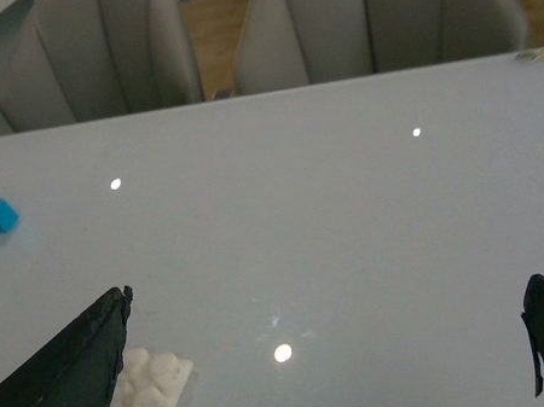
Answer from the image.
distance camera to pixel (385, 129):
0.631 m
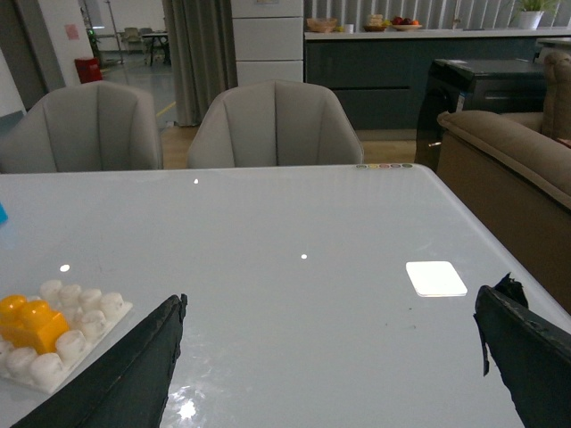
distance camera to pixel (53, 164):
1.096 m
